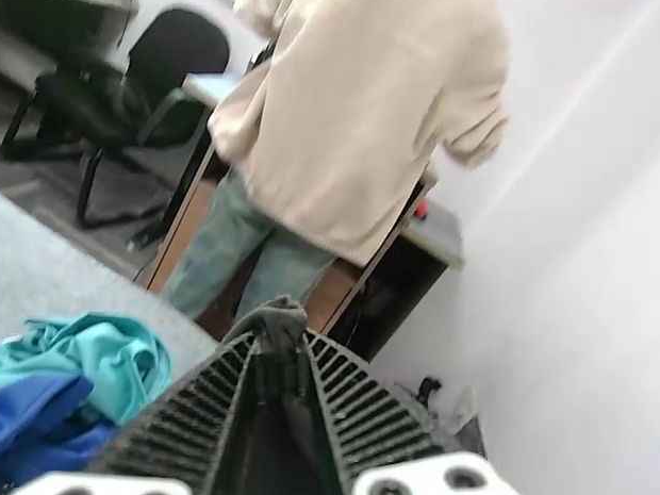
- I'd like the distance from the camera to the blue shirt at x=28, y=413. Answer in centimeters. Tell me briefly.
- The distance from the camera to the blue shirt at x=28, y=413 is 37.4 centimeters.
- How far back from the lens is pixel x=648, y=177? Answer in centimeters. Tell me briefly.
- From the viewpoint of this photo, pixel x=648, y=177 is 150.4 centimeters away.
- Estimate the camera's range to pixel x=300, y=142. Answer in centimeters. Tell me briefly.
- Pixel x=300, y=142 lies at roughly 95.6 centimeters from the camera.
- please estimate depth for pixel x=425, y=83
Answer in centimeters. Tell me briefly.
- The camera is separated from pixel x=425, y=83 by 89.0 centimeters.
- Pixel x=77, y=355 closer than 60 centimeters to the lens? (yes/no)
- yes
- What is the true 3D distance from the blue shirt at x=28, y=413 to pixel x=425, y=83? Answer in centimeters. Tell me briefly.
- The segment joining the blue shirt at x=28, y=413 and pixel x=425, y=83 has a length of 78.8 centimeters.
